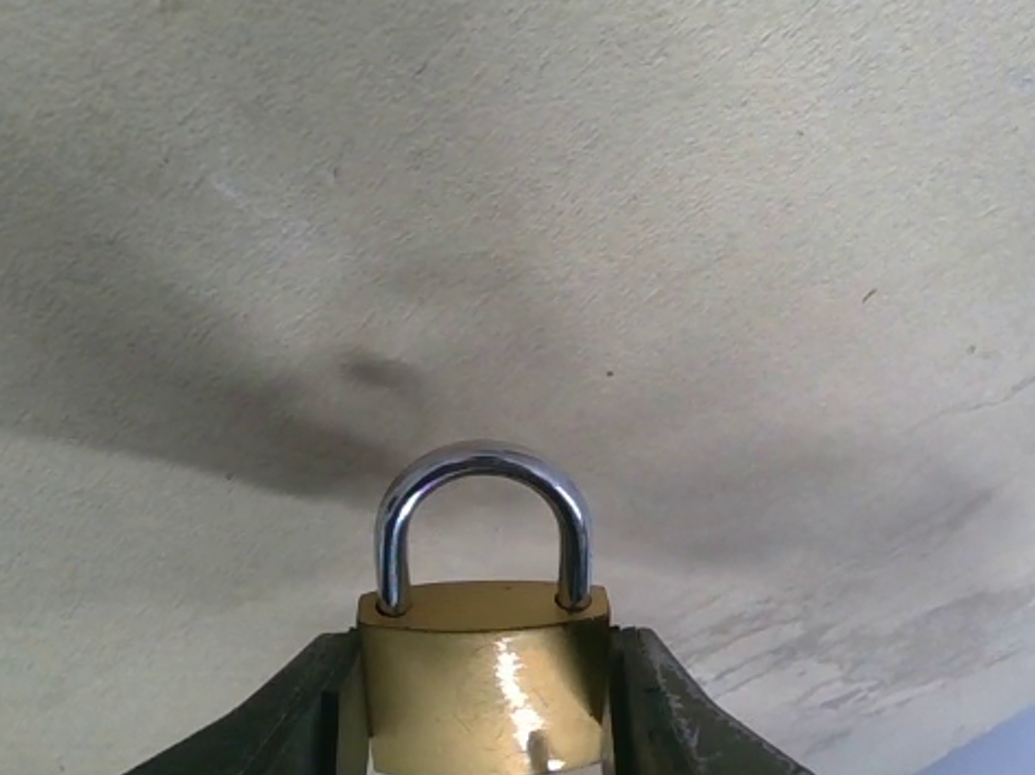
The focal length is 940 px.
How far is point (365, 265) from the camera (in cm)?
12.5
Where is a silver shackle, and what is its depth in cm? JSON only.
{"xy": [472, 457], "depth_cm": 12.7}
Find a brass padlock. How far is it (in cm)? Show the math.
Pixel: (479, 647)
Edges: (359, 612), (608, 612)
Span in pixels = 608 − 359 = 249 px
Physical span ≈ 3.7 cm
Depth = focal length × physical span / span in pixels = 940 × 3.7 / 249 = 14.0 cm
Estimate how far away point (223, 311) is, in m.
0.121
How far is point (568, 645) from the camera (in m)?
0.140
